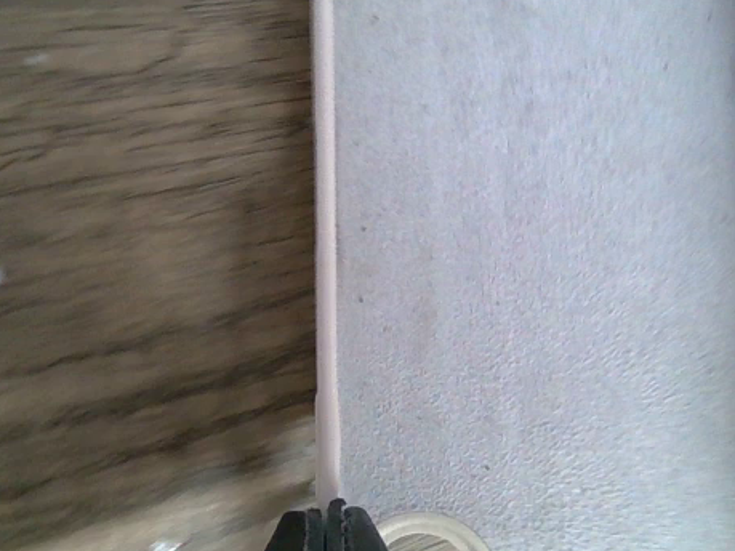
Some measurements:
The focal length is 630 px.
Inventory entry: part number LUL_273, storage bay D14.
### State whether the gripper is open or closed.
The gripper looks closed, with its dark tips together.

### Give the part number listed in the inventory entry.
The part number is LUL_273.

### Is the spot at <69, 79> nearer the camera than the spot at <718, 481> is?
Yes

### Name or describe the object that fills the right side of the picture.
It is a flat, pale grey-white object with a raised rim, which looks like a phone case.

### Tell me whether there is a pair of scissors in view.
No, there isn't.

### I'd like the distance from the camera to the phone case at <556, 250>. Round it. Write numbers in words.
Fourteen centimetres

